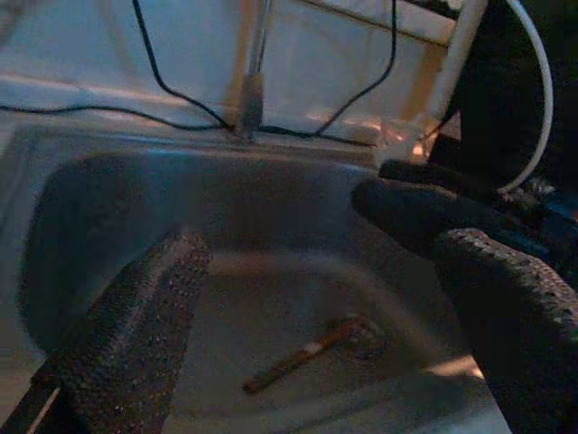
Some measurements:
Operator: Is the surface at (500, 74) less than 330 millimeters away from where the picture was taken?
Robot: No.
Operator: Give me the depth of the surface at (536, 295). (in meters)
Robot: Roughly 0.07 meters.
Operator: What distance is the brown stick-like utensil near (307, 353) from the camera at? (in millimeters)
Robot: Roughly 449 millimeters.
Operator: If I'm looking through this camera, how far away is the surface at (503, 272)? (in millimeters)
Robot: Roughly 78 millimeters.
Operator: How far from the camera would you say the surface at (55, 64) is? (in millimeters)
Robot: Roughly 419 millimeters.
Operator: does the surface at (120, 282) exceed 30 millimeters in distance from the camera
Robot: Yes.
